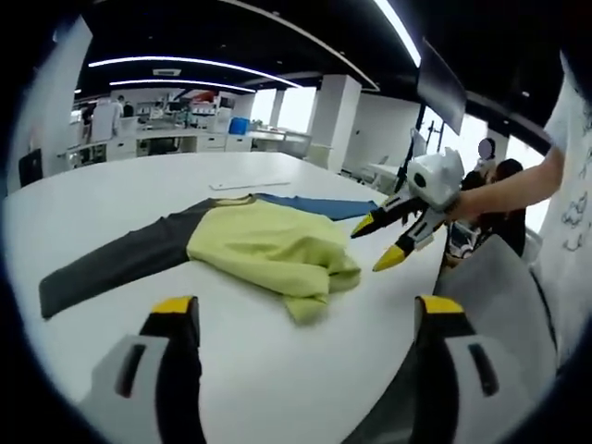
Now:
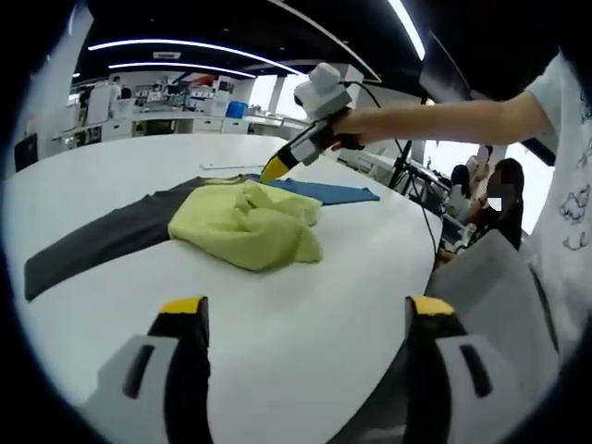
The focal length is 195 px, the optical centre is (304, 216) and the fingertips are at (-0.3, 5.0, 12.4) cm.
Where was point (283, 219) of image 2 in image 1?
[300, 239]
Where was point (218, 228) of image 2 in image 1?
[237, 248]
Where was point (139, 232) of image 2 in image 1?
[157, 254]
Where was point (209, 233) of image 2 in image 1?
[228, 254]
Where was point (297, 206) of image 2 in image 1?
[309, 225]
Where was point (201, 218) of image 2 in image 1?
[218, 240]
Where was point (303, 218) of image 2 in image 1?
[318, 236]
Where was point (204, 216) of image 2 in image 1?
[221, 238]
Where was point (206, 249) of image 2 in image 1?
[227, 270]
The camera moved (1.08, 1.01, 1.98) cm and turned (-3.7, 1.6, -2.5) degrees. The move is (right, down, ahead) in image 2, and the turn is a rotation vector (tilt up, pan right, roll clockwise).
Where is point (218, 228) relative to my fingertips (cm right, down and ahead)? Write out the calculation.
Match in image 1: (237, 248)
Lens distortion: too large to triangulate
Depth by eye ~ 28.0 cm
Right of the camera ~ -13.2 cm
Down from the camera ~ 1.8 cm
From the fingertips = (right, down, depth) - fingertips = (-13.2, 1.8, 28.0) - (-0.3, 5.0, 12.4) = (-12.9, -3.2, 15.6) cm
If I closed now, would that point be between the fingertips? no
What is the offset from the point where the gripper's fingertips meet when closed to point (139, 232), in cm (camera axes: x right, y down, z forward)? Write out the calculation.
Match in image 1: (157, 254)
Lens distortion: too large to triangulate
Depth by eye ~ 20.9 cm
Right of the camera ~ -24.3 cm
Down from the camera ~ 2.4 cm
From the fingertips = (right, down, depth) - fingertips = (-24.3, 2.4, 20.9) - (-0.3, 5.0, 12.4) = (-24.0, -2.6, 8.5) cm
If I closed now, would that point be between the fingertips? no
